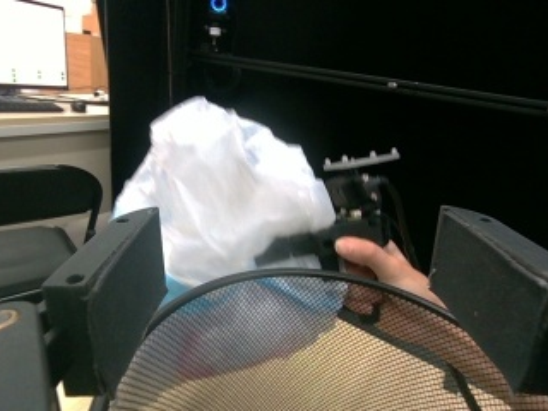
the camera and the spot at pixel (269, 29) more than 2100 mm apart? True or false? false
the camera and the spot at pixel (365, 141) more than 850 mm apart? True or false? true
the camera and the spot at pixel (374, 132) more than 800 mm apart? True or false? true
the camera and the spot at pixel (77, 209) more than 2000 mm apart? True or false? false
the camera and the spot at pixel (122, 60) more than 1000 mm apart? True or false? true
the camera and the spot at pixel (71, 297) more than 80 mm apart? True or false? false
